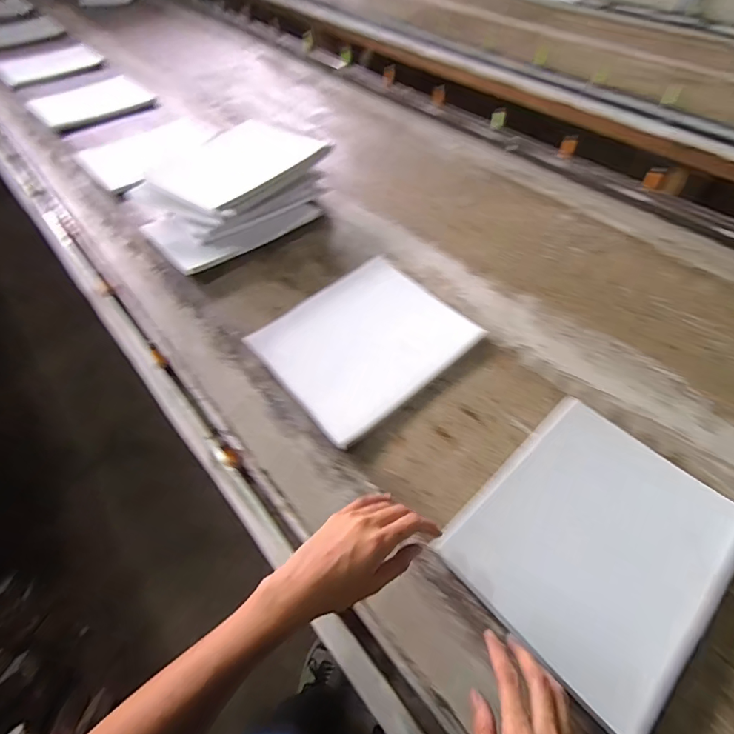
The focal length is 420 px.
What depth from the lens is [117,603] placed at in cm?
105.9

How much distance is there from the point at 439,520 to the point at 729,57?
1.726 metres

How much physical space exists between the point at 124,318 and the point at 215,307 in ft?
0.431

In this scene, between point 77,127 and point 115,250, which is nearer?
point 115,250

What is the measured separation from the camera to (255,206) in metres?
0.734

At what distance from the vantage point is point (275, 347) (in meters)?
0.610

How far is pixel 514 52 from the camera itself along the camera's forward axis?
131.3 cm

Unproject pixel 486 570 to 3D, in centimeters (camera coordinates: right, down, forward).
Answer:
(12.7, 21.3, 44.6)

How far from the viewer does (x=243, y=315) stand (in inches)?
26.93

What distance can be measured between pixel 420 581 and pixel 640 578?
8.80 inches

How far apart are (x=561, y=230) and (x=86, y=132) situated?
1.143 metres

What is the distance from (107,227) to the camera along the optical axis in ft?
2.717

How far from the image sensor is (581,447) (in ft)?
1.677

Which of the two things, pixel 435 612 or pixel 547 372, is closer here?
pixel 435 612

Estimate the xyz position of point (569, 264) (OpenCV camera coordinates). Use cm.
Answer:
(35.1, -17.8, 71.3)

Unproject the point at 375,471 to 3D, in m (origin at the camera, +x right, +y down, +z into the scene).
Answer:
(0.011, 0.126, 0.519)

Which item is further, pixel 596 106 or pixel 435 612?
pixel 596 106

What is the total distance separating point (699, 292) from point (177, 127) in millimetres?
1135

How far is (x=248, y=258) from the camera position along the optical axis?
746mm

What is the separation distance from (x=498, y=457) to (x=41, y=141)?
121.1 cm

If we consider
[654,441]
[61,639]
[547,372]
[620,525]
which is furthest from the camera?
[61,639]

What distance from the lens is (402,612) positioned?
0.439 meters

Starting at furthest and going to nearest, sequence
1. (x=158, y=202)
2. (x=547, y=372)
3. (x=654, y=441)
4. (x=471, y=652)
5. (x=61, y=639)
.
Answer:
(x=61, y=639), (x=158, y=202), (x=547, y=372), (x=654, y=441), (x=471, y=652)
